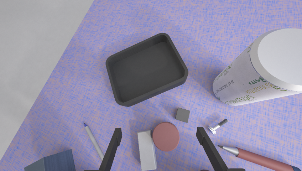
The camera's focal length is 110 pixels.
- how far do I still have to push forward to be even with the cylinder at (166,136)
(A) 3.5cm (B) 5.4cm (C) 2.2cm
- C
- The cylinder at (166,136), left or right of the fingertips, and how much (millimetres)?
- Right 14mm.
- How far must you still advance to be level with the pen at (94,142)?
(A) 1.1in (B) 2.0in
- B
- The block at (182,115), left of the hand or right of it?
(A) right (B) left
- A
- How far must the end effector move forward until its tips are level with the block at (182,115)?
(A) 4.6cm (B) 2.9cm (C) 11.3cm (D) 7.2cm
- A
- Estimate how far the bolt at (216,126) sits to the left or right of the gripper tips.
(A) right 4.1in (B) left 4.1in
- A
